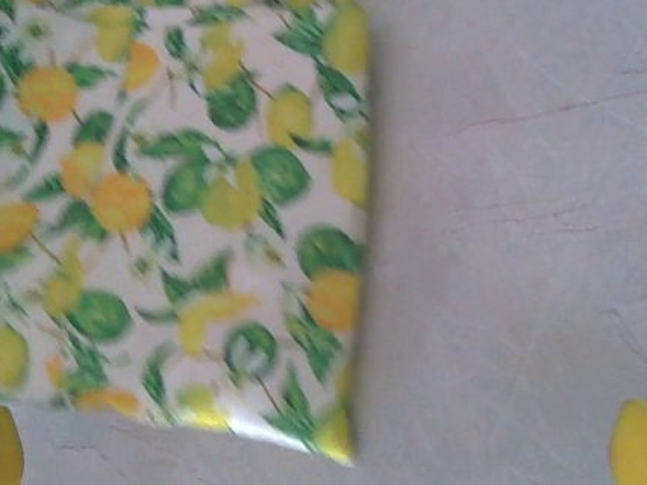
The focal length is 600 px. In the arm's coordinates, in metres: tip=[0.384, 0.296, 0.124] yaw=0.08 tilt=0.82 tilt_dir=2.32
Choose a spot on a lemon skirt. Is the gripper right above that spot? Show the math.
Lemon skirt: at (100, 164)
Spot straight below the gripper: (508, 367)
Gap right in the picture ≈ -0.127 m
Gap up in the picture ≈ 0.071 m
Picture right, in the arm's axes = (cos(yaw), sin(yaw)) = (cos(0.08), sin(0.08)) = (0.997, 0.080)
Picture up, in the arm's axes = (-sin(yaw), cos(yaw)) = (-0.080, 0.997)
Move = gap right × picture right + gap up × picture up = -0.127 × (0.997, 0.080) + 0.071 × (-0.080, 0.997) = (-0.132, 0.061) m
Target = tip + move = (0.384, 0.296) + (-0.132, 0.061) = (0.252, 0.357) m
Length of the move = √((-0.132)² + 0.061²) = 0.145 m
Lined up (within 0.02 m)? 0.145 ≥ 0.02, so no
